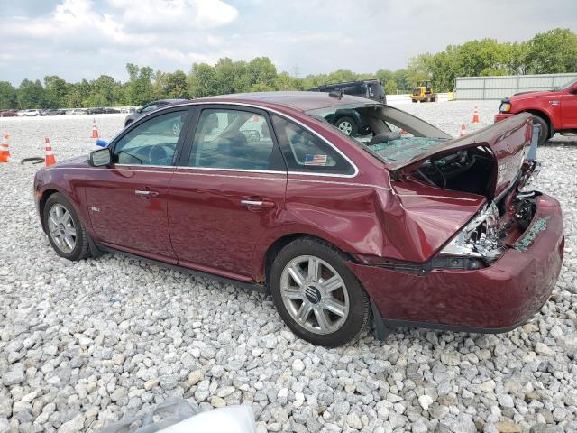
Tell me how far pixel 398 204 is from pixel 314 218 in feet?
1.73

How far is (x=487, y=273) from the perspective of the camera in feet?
8.01

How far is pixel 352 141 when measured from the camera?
292 centimetres

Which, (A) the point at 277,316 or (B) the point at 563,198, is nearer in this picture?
(A) the point at 277,316

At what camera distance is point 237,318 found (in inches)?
141

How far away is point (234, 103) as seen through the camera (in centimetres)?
350

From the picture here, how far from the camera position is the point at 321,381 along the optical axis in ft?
9.22

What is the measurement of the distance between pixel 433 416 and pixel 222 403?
116 cm

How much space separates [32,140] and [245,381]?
1828cm

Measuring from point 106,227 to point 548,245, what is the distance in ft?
11.6

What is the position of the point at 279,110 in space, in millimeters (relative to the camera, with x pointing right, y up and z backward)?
(-58, 720, -3215)

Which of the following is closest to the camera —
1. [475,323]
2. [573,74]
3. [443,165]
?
[475,323]

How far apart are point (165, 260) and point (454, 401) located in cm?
243

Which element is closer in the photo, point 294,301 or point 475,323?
point 475,323

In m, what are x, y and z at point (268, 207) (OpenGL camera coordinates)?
(-0.13, 0.06, -3.06)

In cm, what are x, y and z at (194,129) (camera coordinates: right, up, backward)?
(-73, 67, -364)

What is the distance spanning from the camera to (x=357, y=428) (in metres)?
2.45

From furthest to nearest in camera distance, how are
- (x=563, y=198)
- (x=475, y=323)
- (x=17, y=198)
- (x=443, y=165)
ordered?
(x=17, y=198) > (x=563, y=198) > (x=443, y=165) > (x=475, y=323)

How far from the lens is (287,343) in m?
3.21

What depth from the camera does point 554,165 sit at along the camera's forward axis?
827cm

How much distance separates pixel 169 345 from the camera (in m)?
3.27

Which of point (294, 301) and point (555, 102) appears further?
point (555, 102)

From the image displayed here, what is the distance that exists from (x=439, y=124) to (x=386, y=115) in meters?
13.7
